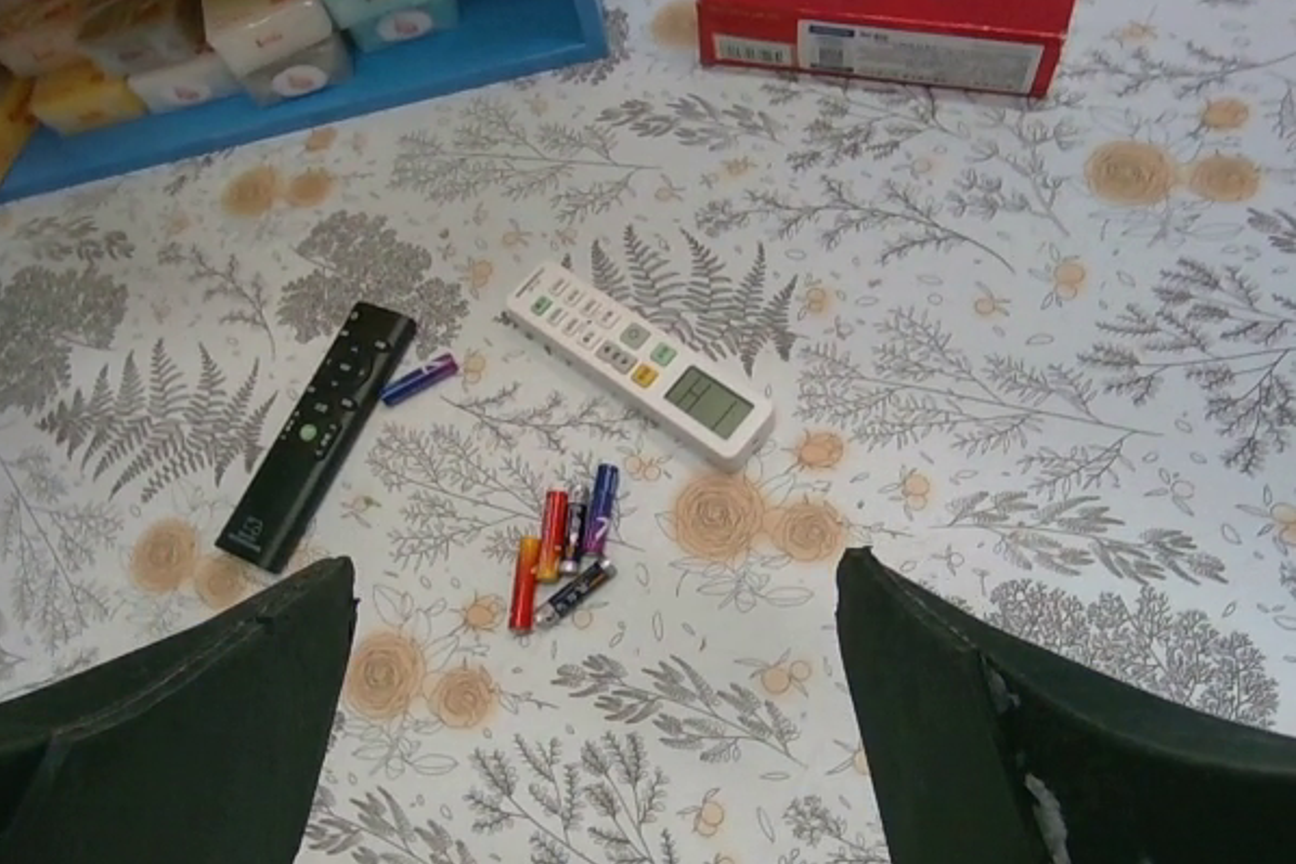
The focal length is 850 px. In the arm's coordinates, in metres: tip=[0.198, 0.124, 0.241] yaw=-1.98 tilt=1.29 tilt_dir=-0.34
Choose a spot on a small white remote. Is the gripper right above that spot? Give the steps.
Small white remote: pixel (681, 390)
Spot straight below the gripper: (721, 726)
Gap right in the picture ≈ -0.008 m
Gap up in the picture ≈ 0.149 m
Picture right, in the arm's axes = (cos(yaw), sin(yaw)) = (cos(-1.98), sin(-1.98)) = (-0.398, -0.917)
Picture up, in the arm's axes = (-sin(yaw), cos(yaw)) = (0.917, -0.398)
Move = gap right × picture right + gap up × picture up = -0.008 × (-0.398, -0.917) + 0.149 × (0.917, -0.398) = (0.140, -0.052) m
Goal = tip + move = (0.198, 0.124) + (0.140, -0.052) = (0.338, 0.072) m
Length of the move = √(0.140² + (-0.052)²) = 0.149 m
Lined up (within 0.02 m)? 0.149 ≥ 0.02, so no
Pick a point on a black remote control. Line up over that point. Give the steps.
Black remote control: pixel (282, 499)
Spot straight below the gripper: (721, 726)
Gap right in the picture ≈ -0.210 m
Gap up in the picture ≈ 0.112 m
Picture right, in the arm's axes = (cos(yaw), sin(yaw)) = (cos(-1.98), sin(-1.98)) = (-0.398, -0.917)
Picture up, in the arm's axes = (-sin(yaw), cos(yaw)) = (0.917, -0.398)
Move = gap right × picture right + gap up × picture up = -0.210 × (-0.398, -0.917) + 0.112 × (0.917, -0.398) = (0.186, 0.148) m
Goal = tip + move = (0.198, 0.124) + (0.186, 0.148) = (0.384, 0.272) m
Length of the move = √(0.186² + 0.148²) = 0.238 m
Lined up before the move (within 0.02 m)? 0.238 ≥ 0.02, so no
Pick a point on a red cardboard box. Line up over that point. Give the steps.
Red cardboard box: pixel (822, 14)
Spot straight below the gripper: (721, 726)
Gap right in the picture ≈ 0.075 m
Gap up in the picture ≈ 0.343 m
Picture right, in the arm's axes = (cos(yaw), sin(yaw)) = (cos(-1.98), sin(-1.98)) = (-0.398, -0.917)
Picture up, in the arm's axes = (-sin(yaw), cos(yaw)) = (0.917, -0.398)
Move = gap right × picture right + gap up × picture up = 0.075 × (-0.398, -0.917) + 0.343 × (0.917, -0.398) = (0.285, -0.205) m
Goal = tip + move = (0.198, 0.124) + (0.285, -0.205) = (0.483, -0.081) m
Length of the move = √(0.285² + (-0.205)²) = 0.351 m
Lined up before the move (within 0.02 m)? 0.351 ≥ 0.02, so no
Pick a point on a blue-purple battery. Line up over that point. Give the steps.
Blue-purple battery: pixel (605, 488)
Spot straight below the gripper: (721, 726)
Gap right in the picture ≈ -0.047 m
Gap up in the picture ≈ 0.107 m
Picture right, in the arm's axes = (cos(yaw), sin(yaw)) = (cos(-1.98), sin(-1.98)) = (-0.398, -0.917)
Picture up, in the arm's axes = (-sin(yaw), cos(yaw)) = (0.917, -0.398)
Move = gap right × picture right + gap up × picture up = -0.047 × (-0.398, -0.917) + 0.107 × (0.917, -0.398) = (0.117, 0.001) m
Goal = tip + move = (0.198, 0.124) + (0.117, 0.001) = (0.315, 0.125) m
Length of the move = √(0.117² + 0.001²) = 0.117 m
Lined up before the move (within 0.02 m)? 0.117 ≥ 0.02, so no
